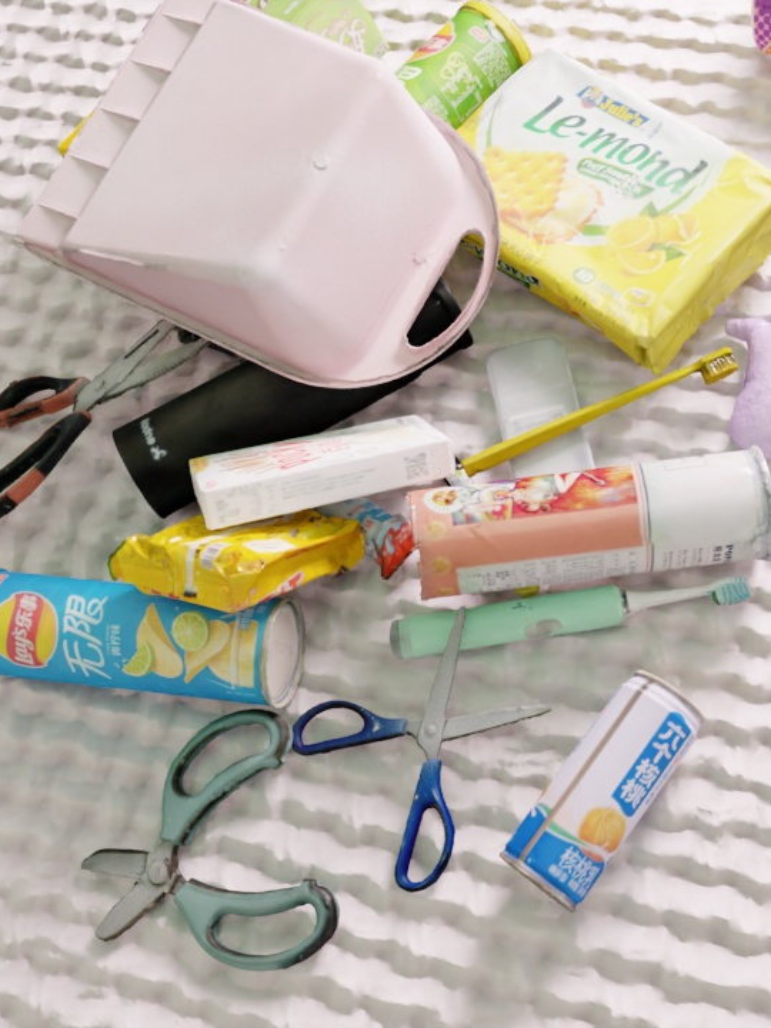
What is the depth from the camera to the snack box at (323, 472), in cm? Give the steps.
Edges: (194, 496), (450, 442)
Actual size parallel to the image plane ≈ 16.5 cm
Size in pixels = √((450 - 194)² + (496 - 442)²) = 262 px
Focal length ≈ 1310 px
Depth = focal length · actual size / size in pixels = 1310 · 16.5 / 262 = 82.5 cm
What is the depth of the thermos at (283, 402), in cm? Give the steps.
Edges: (131, 477), (456, 300)
Actual size parallel to the image plane ≈ 25.3 cm
Size in pixels = √((456 - 131)² + (477 - 300)²) = 370 px
Depth = focal length · actual size / size in pixels = 1310 · 25.3 / 370 = 89.6 cm
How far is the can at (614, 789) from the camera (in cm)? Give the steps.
Edges: (673, 687), (534, 884)
Actual size parallel to the image plane ≈ 13.8 cm
Size in pixels = √((673 - 534)² + (884 - 687)²) = 241 px
Depth = focal length · actual size / size in pixels = 1310 · 13.8 / 241 = 75.0 cm
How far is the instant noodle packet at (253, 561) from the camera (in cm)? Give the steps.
Edges: (109, 566), (365, 555)
Actual size parallel to the image plane ≈ 15.8 cm
Size in pixels = √((365 - 109)² + (566 - 555)²) = 256 px
Depth = focal length · actual size / size in pixels = 1310 · 15.8 / 256 = 80.9 cm
